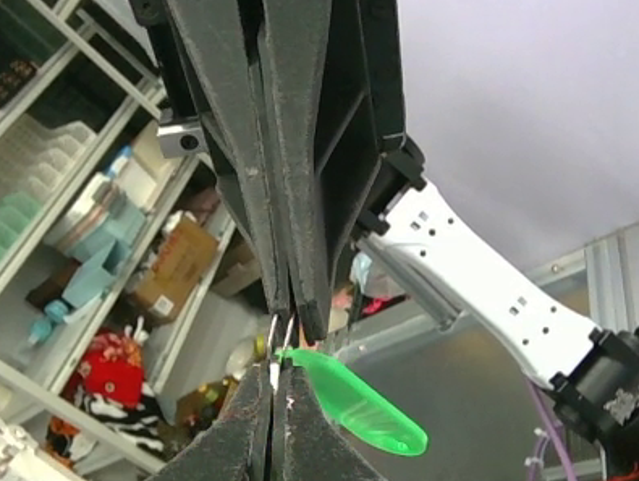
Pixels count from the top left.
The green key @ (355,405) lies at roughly 16cm from the camera.
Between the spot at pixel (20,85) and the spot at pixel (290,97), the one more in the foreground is the spot at pixel (290,97).
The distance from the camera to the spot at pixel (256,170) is 14cm.
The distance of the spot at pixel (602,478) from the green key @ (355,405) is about 54cm.
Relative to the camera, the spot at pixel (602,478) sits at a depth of 59cm.
